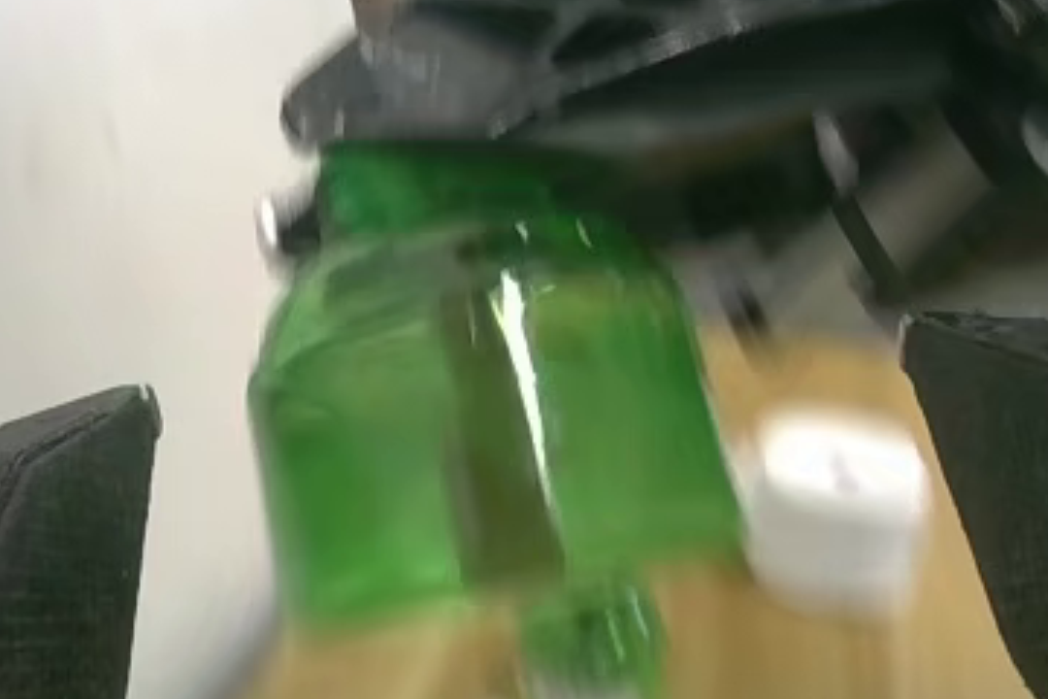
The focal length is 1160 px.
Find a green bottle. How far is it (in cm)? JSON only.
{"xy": [481, 415], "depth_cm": 10.1}
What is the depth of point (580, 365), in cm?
10.6
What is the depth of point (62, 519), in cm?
8.2
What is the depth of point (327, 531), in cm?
10.4
